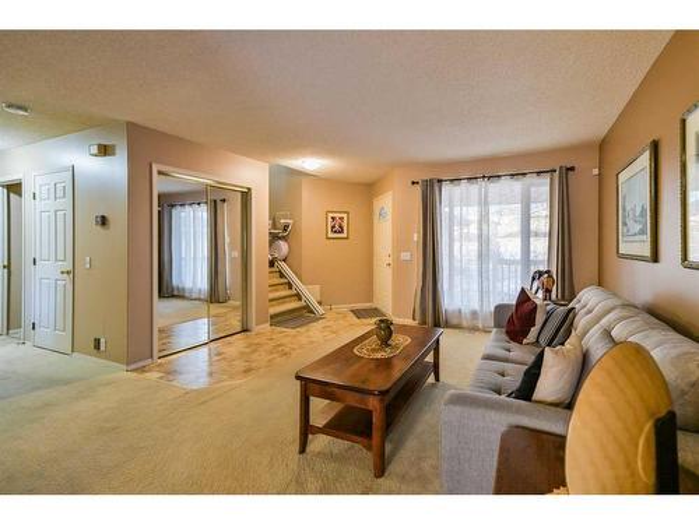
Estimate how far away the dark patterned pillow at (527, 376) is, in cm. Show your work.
Endpoints: (544, 348), (509, 397)
Physical span ≈ 26.6 cm
Span in the image = √((544 - 509)² + (397 - 348)²) = 60 px
Focal length ≈ 350 px
Depth = focal length · physical span / span in the image = 350 · 26.6 / 60 = 155.2 cm
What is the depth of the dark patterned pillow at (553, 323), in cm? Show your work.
Endpoints: (564, 305), (549, 346)
Physical span ≈ 32.5 cm
Span in the image = √((564 - 549)² + (346 - 305)²) = 44 px
Depth = focal length · physical span / span in the image = 350 · 32.5 / 44 = 258.5 cm
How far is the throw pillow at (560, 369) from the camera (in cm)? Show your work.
Endpoints: (574, 332), (555, 406)
Physical span ≈ 31.9 cm
Span in the image = √((574 - 555)² + (406 - 332)²) = 76 px
Depth = focal length · physical span / span in the image = 350 · 31.9 / 76 = 146.9 cm
